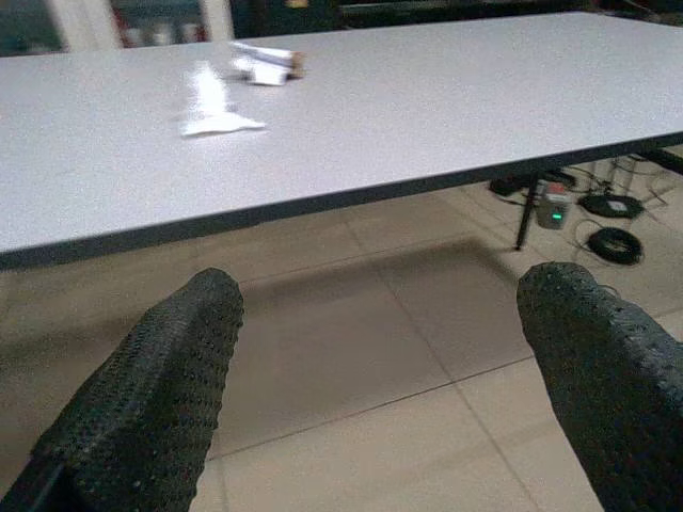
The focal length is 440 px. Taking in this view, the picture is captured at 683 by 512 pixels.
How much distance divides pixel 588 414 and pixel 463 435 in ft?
2.99

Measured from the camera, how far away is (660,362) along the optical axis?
0.203 ft

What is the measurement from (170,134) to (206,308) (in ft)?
1.31

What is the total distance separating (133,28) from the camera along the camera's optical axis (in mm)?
1112

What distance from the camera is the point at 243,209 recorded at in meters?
0.32

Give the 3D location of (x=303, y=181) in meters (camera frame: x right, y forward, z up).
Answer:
(-0.034, 0.348, 0.058)

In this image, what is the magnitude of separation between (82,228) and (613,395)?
32.4cm

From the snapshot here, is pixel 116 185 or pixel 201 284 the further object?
pixel 116 185

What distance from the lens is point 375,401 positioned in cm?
96.0

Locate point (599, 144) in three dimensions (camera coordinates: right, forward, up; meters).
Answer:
(0.241, 0.412, 0.105)

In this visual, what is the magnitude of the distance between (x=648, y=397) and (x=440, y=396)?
0.97m

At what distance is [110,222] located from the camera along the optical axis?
0.30 meters

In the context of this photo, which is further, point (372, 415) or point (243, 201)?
point (372, 415)

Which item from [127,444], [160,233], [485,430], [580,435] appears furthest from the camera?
[485,430]

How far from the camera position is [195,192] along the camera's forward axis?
1.106 feet

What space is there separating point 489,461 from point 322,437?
334mm

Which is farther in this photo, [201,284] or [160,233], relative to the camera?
[160,233]

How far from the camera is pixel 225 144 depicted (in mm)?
409

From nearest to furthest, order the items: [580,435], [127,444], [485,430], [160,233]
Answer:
[127,444]
[580,435]
[160,233]
[485,430]

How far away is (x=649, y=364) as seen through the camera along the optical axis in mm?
62

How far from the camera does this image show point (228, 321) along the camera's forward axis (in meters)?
0.09

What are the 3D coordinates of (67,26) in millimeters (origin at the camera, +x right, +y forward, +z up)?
(-667, 1030, 547)

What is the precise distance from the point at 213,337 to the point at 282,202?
0.25 meters
